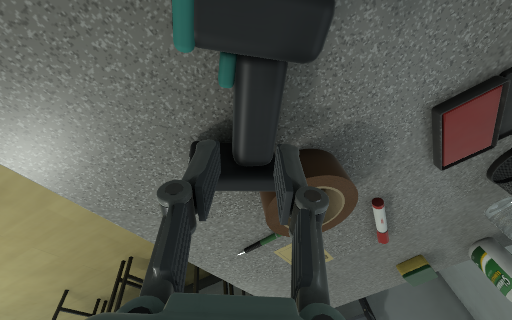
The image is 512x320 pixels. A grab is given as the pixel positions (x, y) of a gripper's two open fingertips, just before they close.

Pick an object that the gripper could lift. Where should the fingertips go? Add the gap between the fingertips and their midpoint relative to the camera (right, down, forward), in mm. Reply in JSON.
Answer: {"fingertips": [[368, 224], [389, 216]], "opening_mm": 38, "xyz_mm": [216, 106, 402]}

